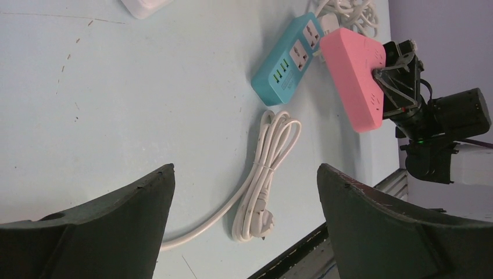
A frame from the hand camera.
In the frame, which way do you look from the coil at x=268, y=165 to find the white plug at x=260, y=224: down or up?
Answer: down
Looking at this image, if the gripper moves 200 millimetres forward, will the fingertips travel beyond the coil at x=268, y=165? True or false?
Answer: true
Say right or left: where are the gripper jaws relative to the white plug at x=260, y=224 in the photo?
Answer: left
Considering only the image, should the coil at x=268, y=165 be slid left or right to align with the gripper?
Answer: left
